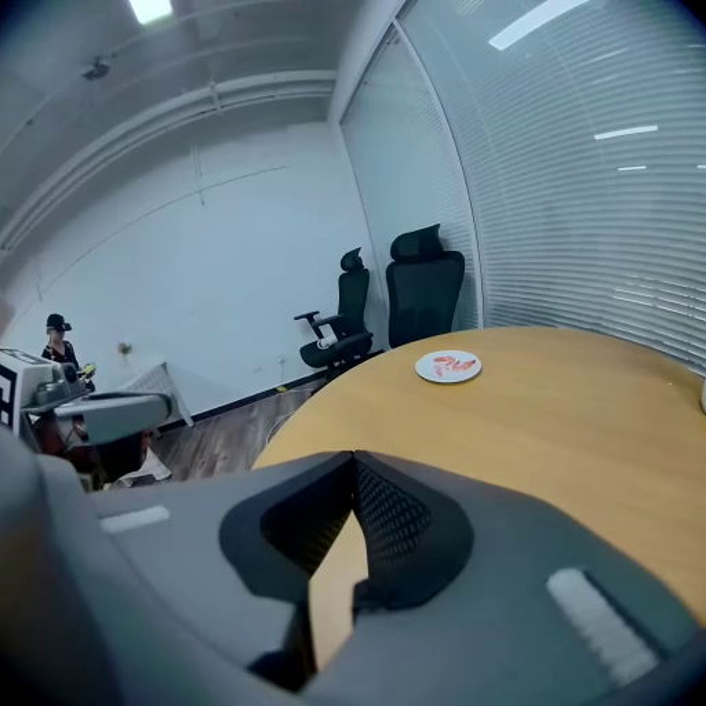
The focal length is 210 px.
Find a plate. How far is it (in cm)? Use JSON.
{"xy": [448, 367], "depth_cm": 46.5}
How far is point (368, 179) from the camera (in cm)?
132.4
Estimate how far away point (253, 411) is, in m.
1.836
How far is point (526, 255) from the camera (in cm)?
59.0
